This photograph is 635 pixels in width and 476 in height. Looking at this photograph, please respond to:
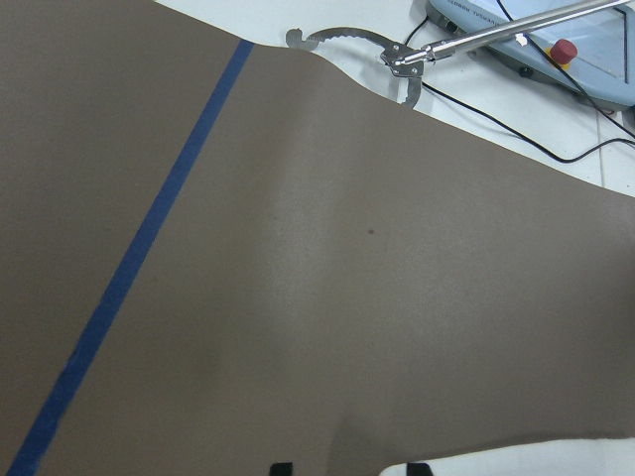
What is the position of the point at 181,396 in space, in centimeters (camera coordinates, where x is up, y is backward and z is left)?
(-7.3, -21.5, 6.4)

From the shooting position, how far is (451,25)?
0.56 metres

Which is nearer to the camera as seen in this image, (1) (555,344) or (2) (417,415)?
(2) (417,415)

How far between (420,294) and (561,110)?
16.66 inches

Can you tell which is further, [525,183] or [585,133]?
[585,133]

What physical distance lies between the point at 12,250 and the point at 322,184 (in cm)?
17.1

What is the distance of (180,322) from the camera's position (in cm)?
23.0

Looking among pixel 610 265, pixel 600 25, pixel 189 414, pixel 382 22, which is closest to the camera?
pixel 189 414

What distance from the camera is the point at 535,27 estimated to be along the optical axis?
1.792 ft

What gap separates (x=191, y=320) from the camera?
23.2 centimetres

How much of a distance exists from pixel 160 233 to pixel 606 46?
649 millimetres

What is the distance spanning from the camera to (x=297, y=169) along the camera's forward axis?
29.3cm

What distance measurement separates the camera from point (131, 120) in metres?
0.27

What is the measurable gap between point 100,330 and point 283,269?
0.10 meters

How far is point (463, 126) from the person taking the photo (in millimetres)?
509

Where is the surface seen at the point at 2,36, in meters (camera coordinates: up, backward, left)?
(0.123, -0.275, 0.189)

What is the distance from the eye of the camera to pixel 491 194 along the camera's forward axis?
0.33 m

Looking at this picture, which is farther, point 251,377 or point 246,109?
point 246,109

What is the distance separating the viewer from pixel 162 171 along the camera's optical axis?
26.5 cm

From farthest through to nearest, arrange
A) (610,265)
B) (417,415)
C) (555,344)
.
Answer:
(610,265) → (555,344) → (417,415)

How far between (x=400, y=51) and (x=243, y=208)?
1.025 ft

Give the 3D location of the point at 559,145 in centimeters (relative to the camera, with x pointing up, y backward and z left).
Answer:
(11.2, -53.9, -28.2)

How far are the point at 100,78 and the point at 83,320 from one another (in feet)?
0.50
